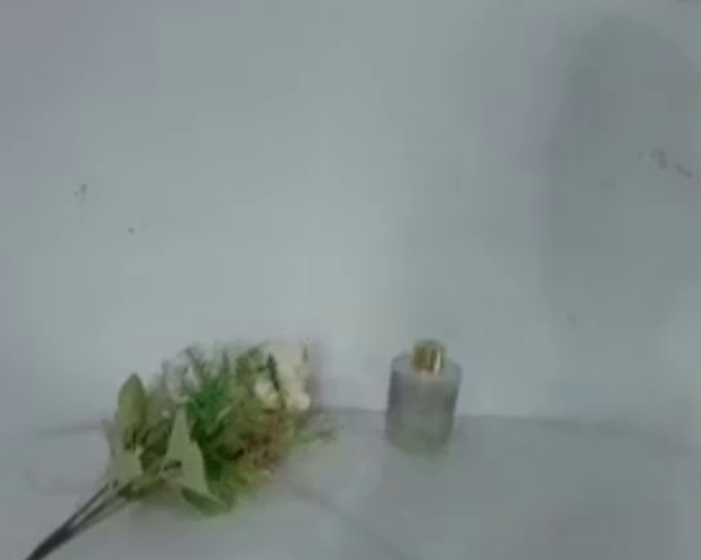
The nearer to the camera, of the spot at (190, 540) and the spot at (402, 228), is the spot at (190, 540).
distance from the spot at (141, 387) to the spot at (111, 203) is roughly 20 centimetres
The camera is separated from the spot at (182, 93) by 35 centimetres.
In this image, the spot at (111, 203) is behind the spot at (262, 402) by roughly 9 centimetres.
